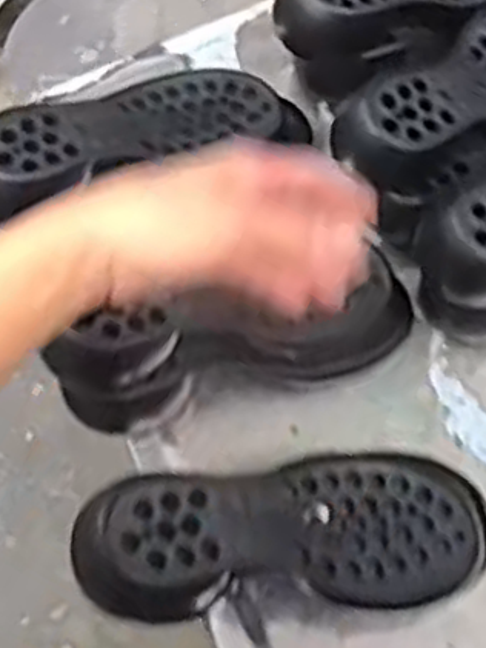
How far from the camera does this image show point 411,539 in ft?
2.186

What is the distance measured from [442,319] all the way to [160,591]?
290 millimetres

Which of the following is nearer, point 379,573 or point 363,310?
point 379,573

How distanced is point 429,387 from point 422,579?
14.4cm

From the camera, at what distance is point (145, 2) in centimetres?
179.7

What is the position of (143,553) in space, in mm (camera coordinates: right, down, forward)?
(-56, 125, 585)

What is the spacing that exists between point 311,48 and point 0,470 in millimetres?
895

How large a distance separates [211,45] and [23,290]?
479 millimetres

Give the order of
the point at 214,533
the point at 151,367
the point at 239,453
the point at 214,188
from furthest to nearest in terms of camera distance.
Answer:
the point at 239,453, the point at 151,367, the point at 214,533, the point at 214,188

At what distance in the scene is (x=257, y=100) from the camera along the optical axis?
0.786 meters

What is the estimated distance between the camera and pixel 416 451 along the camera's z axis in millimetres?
734

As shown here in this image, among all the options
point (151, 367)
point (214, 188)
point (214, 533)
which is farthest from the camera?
point (151, 367)

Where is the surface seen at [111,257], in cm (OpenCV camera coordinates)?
(-5.8, -2.9, 44.3)

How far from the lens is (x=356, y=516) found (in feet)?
2.199

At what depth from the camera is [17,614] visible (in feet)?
4.587

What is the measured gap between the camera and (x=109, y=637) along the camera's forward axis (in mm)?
1395

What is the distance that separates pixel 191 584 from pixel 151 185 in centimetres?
25.9

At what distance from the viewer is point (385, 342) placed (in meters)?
0.735

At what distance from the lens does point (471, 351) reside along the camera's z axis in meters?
0.773

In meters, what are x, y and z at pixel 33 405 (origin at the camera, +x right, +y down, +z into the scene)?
(-0.300, 0.113, 1.467)

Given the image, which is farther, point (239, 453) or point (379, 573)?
point (239, 453)

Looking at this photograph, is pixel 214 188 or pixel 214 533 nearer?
pixel 214 188

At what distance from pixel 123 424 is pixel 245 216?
1.017 feet
